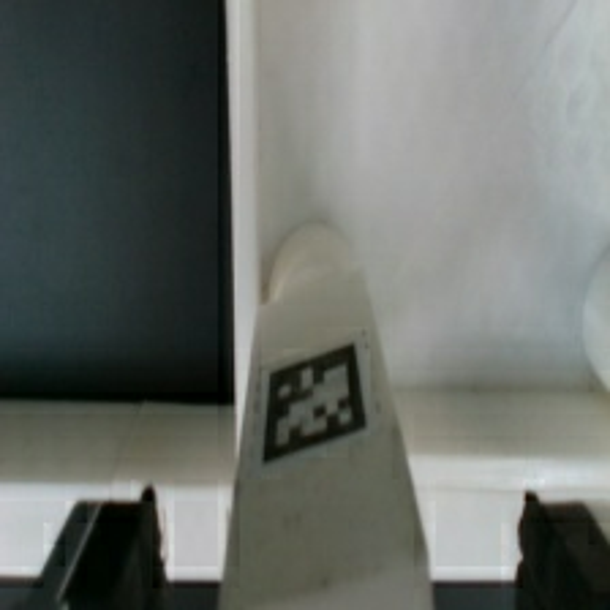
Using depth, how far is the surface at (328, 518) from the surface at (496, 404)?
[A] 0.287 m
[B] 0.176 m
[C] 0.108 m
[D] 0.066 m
C
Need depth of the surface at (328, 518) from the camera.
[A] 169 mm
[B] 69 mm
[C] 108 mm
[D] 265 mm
B
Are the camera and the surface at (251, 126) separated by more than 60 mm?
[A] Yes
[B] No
A
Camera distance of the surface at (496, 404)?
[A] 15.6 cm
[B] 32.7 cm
A
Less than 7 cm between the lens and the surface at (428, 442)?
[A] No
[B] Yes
A
